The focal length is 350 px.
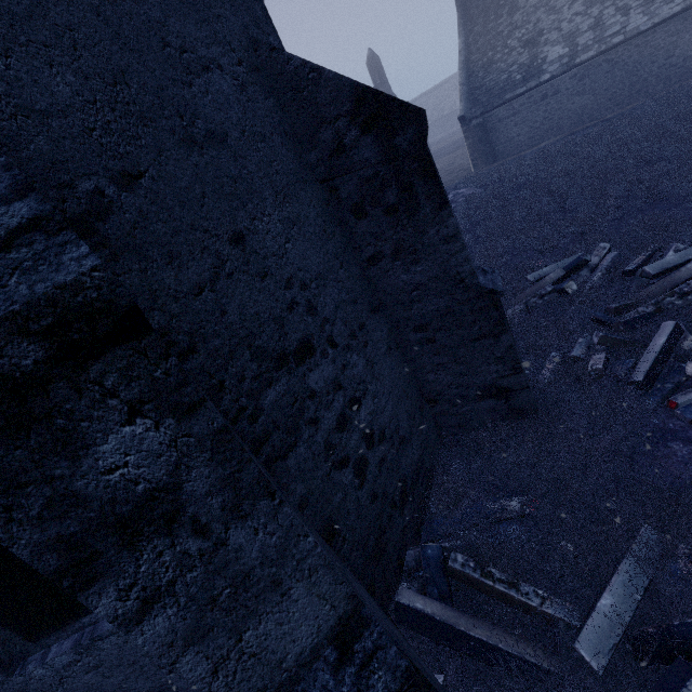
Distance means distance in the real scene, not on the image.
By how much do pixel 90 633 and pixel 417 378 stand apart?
376 centimetres

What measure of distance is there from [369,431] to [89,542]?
105 inches

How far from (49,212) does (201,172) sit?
62.7 inches

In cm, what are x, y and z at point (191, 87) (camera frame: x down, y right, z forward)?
(-176, -105, 235)

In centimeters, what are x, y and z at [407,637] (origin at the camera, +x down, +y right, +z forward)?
(278, 58, 330)

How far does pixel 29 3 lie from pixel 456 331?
3.94 m

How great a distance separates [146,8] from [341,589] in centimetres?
346

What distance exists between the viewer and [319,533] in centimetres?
277

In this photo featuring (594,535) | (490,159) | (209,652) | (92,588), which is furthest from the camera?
(490,159)

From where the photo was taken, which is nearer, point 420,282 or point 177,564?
point 177,564

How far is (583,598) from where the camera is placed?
2.82 m

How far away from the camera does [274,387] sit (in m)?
2.59

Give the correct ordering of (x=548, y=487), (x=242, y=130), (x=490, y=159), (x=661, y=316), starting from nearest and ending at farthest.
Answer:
(x=242, y=130) → (x=548, y=487) → (x=661, y=316) → (x=490, y=159)

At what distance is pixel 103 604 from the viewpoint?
42.2 inches

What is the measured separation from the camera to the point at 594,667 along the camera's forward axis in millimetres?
2402

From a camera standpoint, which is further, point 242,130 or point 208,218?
point 242,130

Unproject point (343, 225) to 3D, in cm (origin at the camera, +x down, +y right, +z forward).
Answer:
(-123, -3, 354)

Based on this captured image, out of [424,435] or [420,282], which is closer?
[420,282]

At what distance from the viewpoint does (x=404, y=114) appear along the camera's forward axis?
9.66 ft

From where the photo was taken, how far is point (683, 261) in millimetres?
5492

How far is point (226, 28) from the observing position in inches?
105

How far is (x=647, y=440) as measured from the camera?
155 inches

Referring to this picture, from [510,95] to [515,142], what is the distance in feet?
7.83
